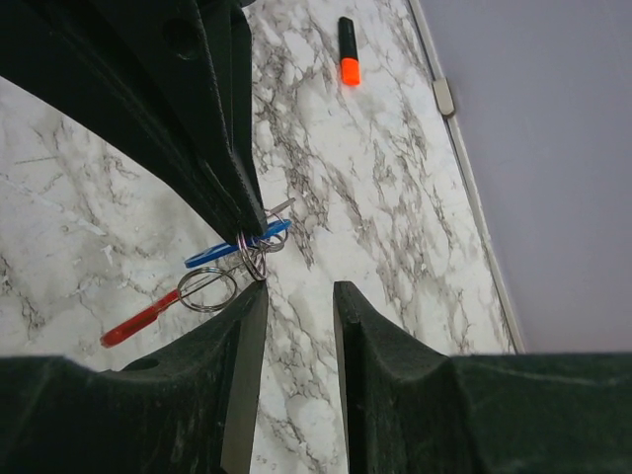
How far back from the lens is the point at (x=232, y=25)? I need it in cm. Somewhere near 13.3 cm.
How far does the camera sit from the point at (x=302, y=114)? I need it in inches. Its depth is about 19.5 in.
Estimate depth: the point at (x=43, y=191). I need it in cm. The point at (x=43, y=191) sits about 33.4 cm away.
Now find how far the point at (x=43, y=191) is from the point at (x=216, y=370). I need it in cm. It's about 34.7 cm.
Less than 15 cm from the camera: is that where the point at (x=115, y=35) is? yes
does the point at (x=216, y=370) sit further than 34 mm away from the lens yes
